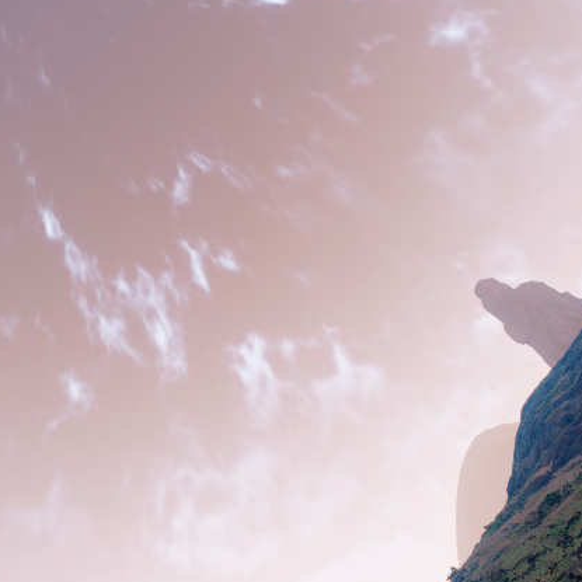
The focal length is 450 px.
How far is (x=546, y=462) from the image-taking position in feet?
111

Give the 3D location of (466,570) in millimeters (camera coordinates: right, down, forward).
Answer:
(10002, 16131, 24742)

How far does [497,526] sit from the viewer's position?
30.0 meters

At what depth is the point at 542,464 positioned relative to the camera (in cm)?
3382

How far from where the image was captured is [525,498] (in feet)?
102

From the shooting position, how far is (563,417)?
117 ft

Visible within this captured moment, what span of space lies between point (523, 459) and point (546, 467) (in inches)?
405

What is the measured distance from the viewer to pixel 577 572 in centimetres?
1256

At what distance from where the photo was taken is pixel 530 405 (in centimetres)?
5416

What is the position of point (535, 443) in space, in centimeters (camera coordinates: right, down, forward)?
(2148, 1382, 3926)

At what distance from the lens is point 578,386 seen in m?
39.7

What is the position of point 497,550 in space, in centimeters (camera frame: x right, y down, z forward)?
(1121, 1431, 2372)

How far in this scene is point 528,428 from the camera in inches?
1790

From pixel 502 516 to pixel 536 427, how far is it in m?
14.7
